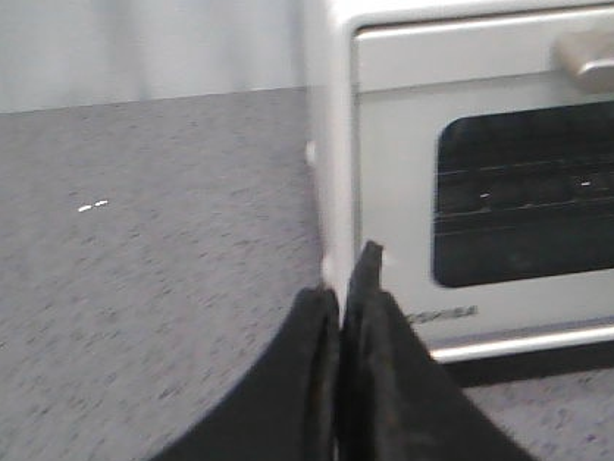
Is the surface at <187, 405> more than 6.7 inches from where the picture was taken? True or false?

True

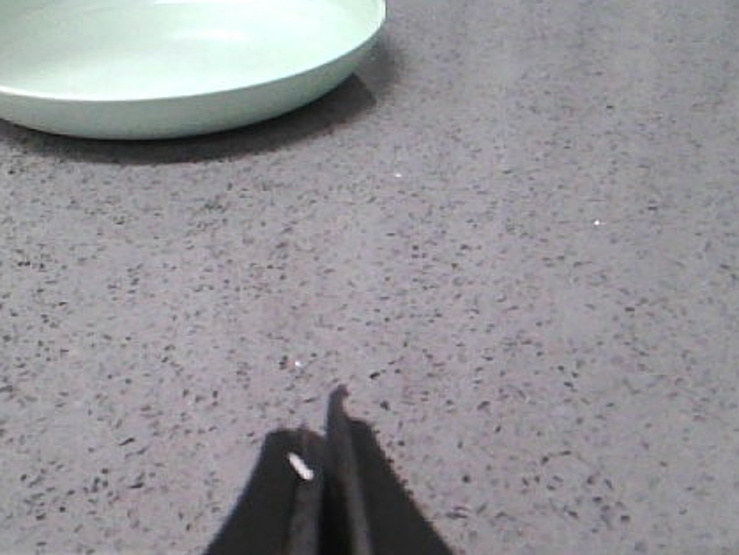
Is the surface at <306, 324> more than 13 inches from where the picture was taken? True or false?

False

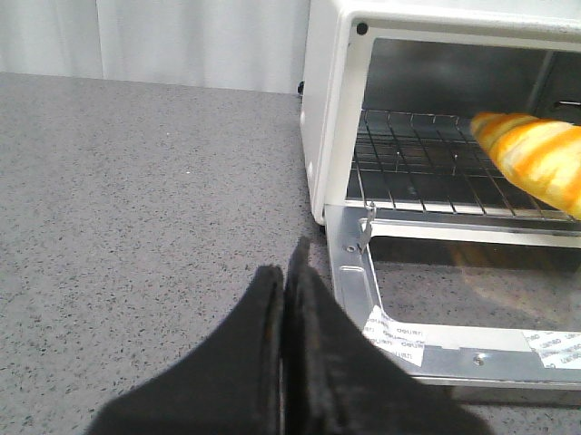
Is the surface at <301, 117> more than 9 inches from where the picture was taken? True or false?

True

